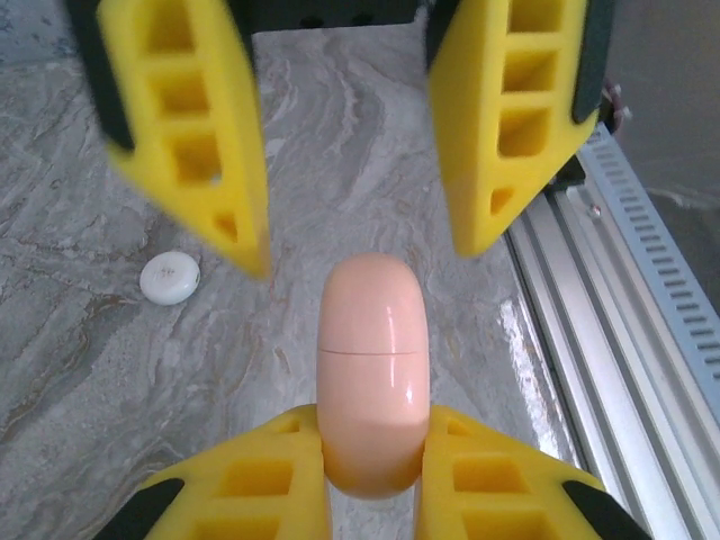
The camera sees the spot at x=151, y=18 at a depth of 8.0 cm.
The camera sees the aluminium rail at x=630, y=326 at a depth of 33.7 cm.
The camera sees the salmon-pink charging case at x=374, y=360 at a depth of 7.2 cm.
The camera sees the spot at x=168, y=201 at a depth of 8.8 cm.
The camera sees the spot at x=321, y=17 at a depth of 13.0 cm.
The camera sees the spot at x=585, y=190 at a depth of 40.8 cm.
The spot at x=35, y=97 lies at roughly 55.0 cm from the camera.
